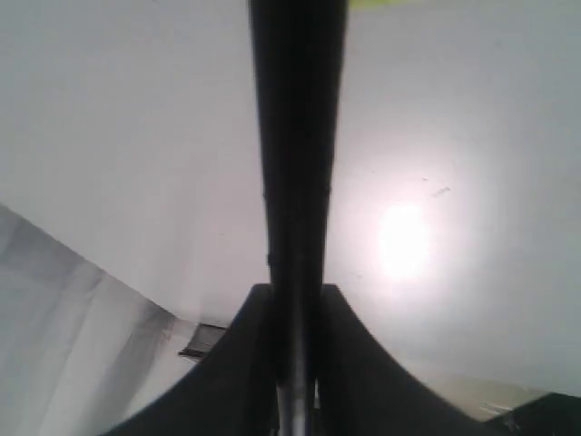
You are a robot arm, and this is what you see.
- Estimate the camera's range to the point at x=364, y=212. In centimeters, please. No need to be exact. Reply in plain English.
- In camera coordinates, the point at x=364, y=212 has a depth of 31 cm.
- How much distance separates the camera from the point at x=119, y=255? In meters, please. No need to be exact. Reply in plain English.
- The point at x=119, y=255 is at a depth of 0.59 m.
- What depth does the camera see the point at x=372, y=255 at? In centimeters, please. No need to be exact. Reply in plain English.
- The point at x=372, y=255 has a depth from the camera of 37 cm.
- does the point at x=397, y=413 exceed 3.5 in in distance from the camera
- no
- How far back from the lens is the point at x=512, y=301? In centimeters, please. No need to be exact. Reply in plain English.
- Measured from the camera, the point at x=512, y=301 is 38 cm away.
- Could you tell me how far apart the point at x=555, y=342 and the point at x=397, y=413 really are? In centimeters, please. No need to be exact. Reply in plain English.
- Going straight from the point at x=555, y=342 to the point at x=397, y=413 covers 47 cm.
